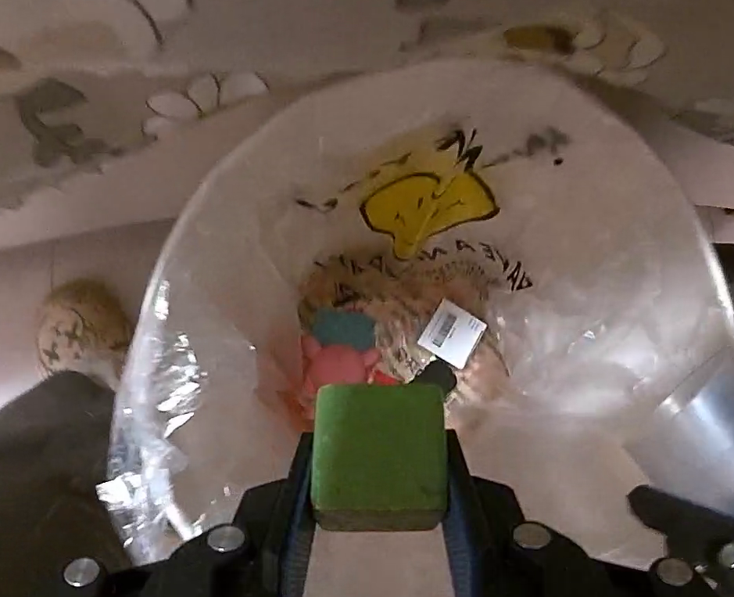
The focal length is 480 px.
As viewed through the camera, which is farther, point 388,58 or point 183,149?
point 183,149

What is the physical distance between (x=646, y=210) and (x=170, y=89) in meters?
0.20

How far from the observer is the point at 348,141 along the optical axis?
18.9cm

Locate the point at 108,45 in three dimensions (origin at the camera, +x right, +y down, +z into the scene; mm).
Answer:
(-46, -46, 68)

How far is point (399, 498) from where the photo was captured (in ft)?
0.28

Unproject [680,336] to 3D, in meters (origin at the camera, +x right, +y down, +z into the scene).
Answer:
(0.153, 0.016, 0.199)

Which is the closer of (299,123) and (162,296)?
(162,296)

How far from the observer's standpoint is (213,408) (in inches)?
6.75

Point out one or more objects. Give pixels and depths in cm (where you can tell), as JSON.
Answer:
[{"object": "green block", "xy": [380, 458], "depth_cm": 9.3}, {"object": "clear plastic liner", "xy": [157, 399]}, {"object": "white bin", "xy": [634, 196], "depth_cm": 19.0}]

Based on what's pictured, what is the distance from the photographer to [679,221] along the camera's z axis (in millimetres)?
176

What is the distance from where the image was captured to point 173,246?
14.2 centimetres

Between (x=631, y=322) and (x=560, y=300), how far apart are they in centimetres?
5.8

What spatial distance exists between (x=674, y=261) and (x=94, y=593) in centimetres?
23.6

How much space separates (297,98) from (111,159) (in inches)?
2.78

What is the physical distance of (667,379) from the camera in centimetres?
20.8

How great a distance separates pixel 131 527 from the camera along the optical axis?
0.13 m

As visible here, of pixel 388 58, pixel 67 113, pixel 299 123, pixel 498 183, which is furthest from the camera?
pixel 498 183

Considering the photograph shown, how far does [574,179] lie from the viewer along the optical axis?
0.21 m
